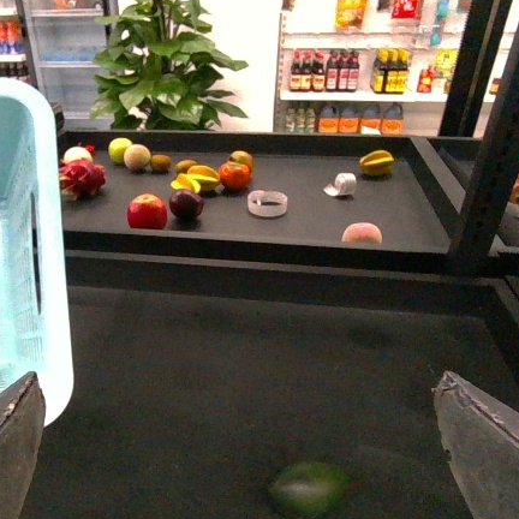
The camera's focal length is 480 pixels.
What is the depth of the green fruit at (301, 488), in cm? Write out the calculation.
Real span ≈ 7.9 cm
Edges: (271, 483), (343, 496)
Span in the image = √((343 - 271)² + (496 - 483)²) = 73 px
Depth = focal length · real span / span in the image = 480 · 7.9 / 73 = 51.9 cm
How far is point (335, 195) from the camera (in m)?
1.23
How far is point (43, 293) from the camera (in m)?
0.36
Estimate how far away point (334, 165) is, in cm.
140.6
